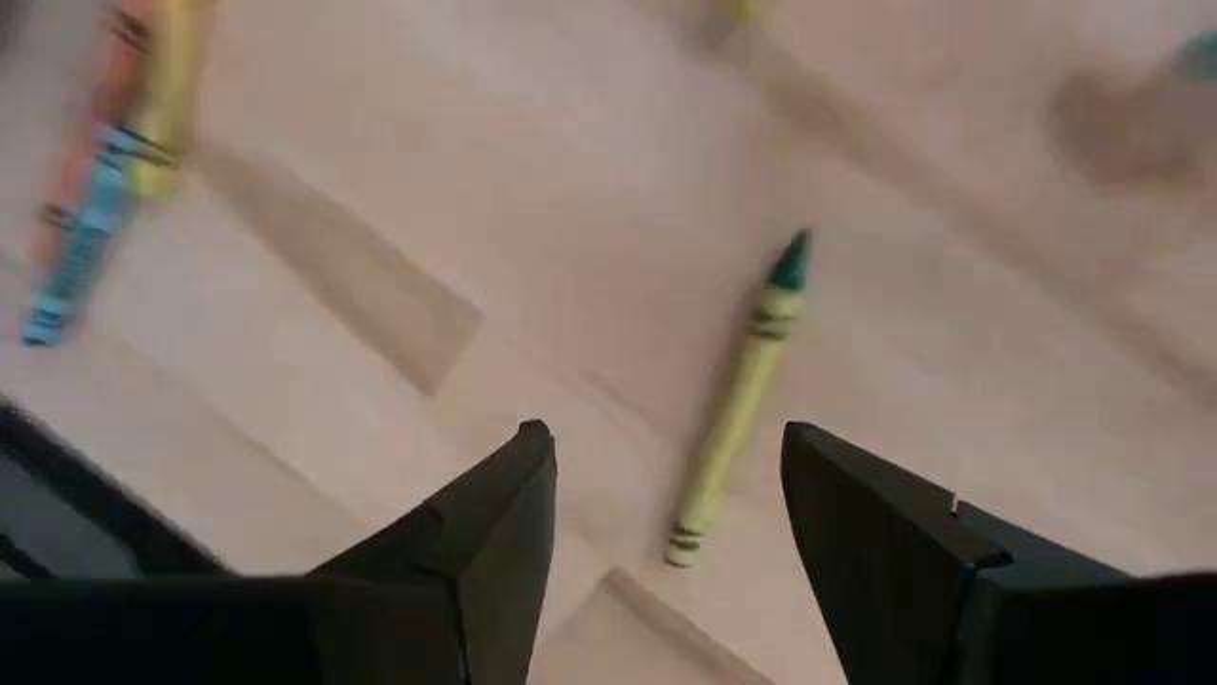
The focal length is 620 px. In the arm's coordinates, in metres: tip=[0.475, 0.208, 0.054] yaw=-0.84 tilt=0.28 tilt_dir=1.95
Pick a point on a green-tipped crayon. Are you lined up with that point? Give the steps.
Green-tipped crayon: at (736, 404)
Going straight down, the gripper lands at: (716, 362)
Offset right in the image ≈ 0.005 m
Offset up in the image ≈ -0.011 m
Image right, in the arm's axes = (cos(yaw), sin(yaw)) = (cos(-0.84), sin(-0.84)) = (0.667, -0.745)
Image up, in the arm's axes = (-sin(yaw), cos(yaw)) = (0.745, 0.667)
Move = offset right · image right + offset up · image up = 0.005 · (0.667, -0.745) + (-0.011) · (0.745, 0.667) = (-0.005, -0.011) m
Target = tip + move = (0.475, 0.208) + (-0.005, -0.011) = (0.470, 0.197) m
Length of the move = √((-0.005)² + (-0.011)²) = 0.012 m
Lined up (within 0.02 m)? 0.012 < 0.02, so yes
